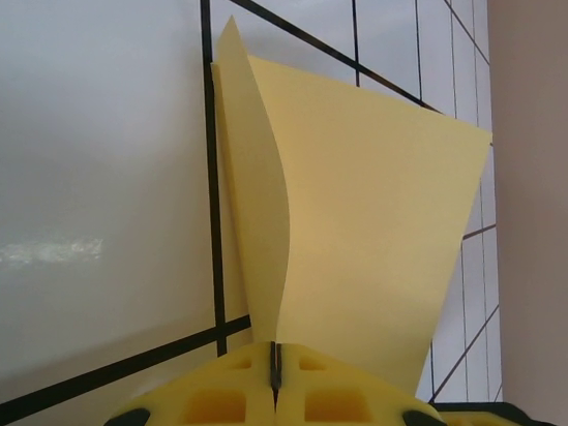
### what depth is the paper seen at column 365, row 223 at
Roughly 14.2 centimeters from the viewpoint.

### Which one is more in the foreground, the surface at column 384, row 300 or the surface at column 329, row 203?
The surface at column 329, row 203, I think.

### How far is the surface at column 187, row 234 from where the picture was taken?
Looks like 10.7 centimeters.

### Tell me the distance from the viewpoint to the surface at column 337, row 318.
That's 13.8 centimeters.

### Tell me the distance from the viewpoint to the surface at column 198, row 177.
Estimated at 11.1 centimeters.

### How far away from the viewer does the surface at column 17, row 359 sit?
Somewhere near 7.2 centimeters.

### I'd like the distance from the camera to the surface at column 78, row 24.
About 8.4 centimeters.

